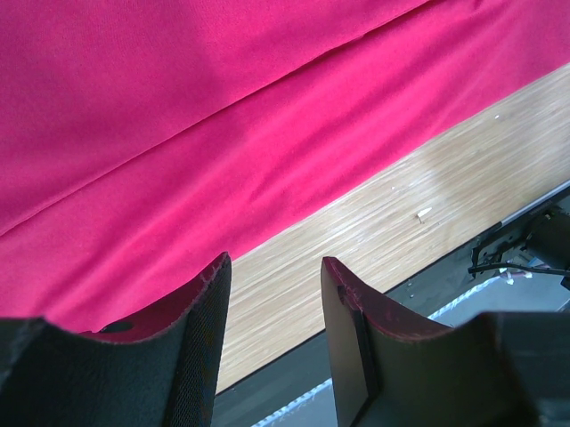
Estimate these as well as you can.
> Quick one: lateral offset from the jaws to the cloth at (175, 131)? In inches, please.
left: 2.2
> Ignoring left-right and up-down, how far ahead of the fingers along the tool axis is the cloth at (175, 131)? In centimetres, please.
7.5
